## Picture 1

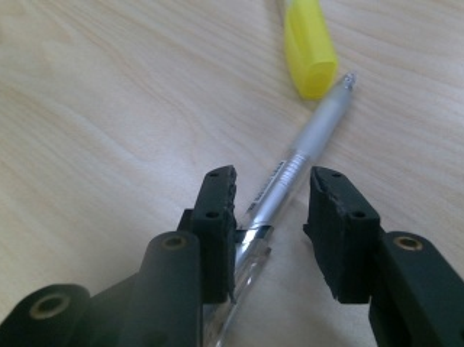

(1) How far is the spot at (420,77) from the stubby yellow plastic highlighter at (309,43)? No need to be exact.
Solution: The Euclidean distance from the spot at (420,77) to the stubby yellow plastic highlighter at (309,43) measures 6 cm.
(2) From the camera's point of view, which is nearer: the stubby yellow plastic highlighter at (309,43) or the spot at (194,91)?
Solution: Out of the stubby yellow plastic highlighter at (309,43) and the spot at (194,91), closest to the camera is the stubby yellow plastic highlighter at (309,43).
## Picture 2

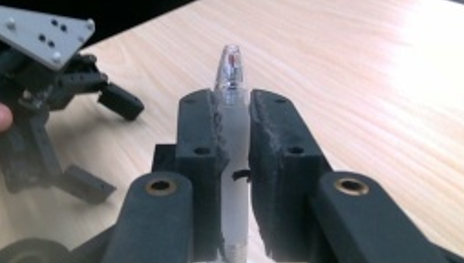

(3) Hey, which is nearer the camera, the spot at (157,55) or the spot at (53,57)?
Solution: Out of the spot at (157,55) and the spot at (53,57), closest to the camera is the spot at (53,57).
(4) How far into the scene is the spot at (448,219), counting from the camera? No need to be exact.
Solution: As far as I can tell, the spot at (448,219) is 27 cm from the camera.
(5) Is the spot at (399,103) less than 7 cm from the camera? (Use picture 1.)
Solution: No.
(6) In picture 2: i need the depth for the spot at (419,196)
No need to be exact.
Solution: Measured from the camera, the spot at (419,196) is 29 cm away.
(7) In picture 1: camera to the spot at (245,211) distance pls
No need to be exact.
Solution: The spot at (245,211) lies at roughly 12 cm from the camera.
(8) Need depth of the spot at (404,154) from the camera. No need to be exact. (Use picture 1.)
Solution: The spot at (404,154) lies at roughly 13 cm from the camera.
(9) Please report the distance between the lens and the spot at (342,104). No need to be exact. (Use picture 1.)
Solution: Measured from the camera, the spot at (342,104) is 13 cm away.
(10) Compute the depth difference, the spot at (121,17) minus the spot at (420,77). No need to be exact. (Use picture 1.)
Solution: The depth gap between the spot at (420,77) and the farther spot at (121,17) is 3 cm.
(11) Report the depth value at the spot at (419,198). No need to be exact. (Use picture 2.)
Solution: Looking through the camera, the spot at (419,198) is about 29 cm away.
